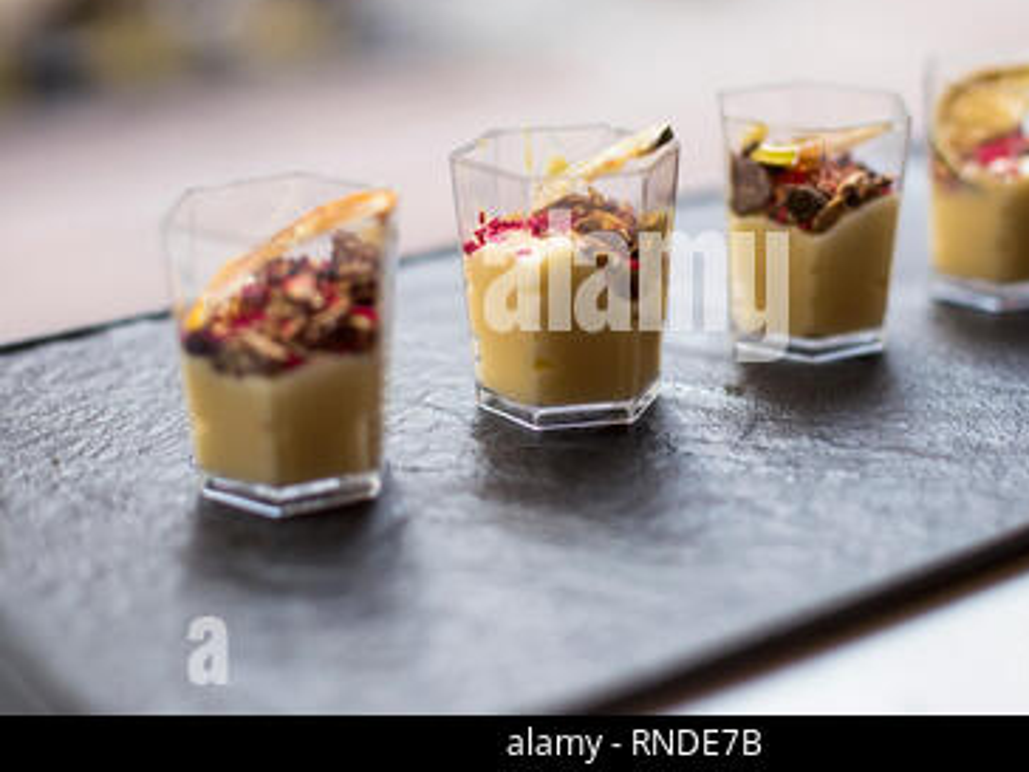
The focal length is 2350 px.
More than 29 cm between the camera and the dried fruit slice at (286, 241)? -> Yep
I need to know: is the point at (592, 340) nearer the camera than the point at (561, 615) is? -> Nope
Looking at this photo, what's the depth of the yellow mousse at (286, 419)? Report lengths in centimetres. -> 50.4 cm
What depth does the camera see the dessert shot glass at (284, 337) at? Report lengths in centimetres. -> 50.0 cm
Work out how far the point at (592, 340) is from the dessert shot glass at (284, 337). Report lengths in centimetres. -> 8.1 cm
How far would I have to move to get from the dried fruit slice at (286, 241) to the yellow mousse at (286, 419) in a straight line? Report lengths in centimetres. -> 3.9 cm
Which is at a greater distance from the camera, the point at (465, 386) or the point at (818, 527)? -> The point at (465, 386)
